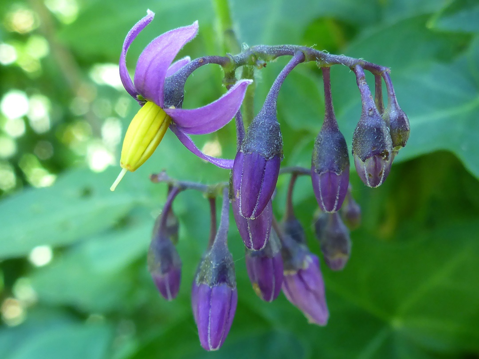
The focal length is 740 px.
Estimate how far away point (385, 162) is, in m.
0.057
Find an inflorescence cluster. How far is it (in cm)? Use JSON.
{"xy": [255, 175], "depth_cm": 5.7}
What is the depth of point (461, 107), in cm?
8.5
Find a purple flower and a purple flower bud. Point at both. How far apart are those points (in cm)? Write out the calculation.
Purple flower: pixel (155, 99), depth ≈ 6.0 cm
Purple flower bud: pixel (261, 153), depth ≈ 5.7 cm
Gap across the image ≈ 1.0 cm
Depth gap = 6.0 - 5.7 = 0.3 cm
Straight-line distance = √(gap across the image² + depth gap²) = √(1.0² + 0.3²) = 1.0 cm
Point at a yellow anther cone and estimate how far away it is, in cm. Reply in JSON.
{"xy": [142, 138], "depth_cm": 6.1}
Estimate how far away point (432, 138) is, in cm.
8.1
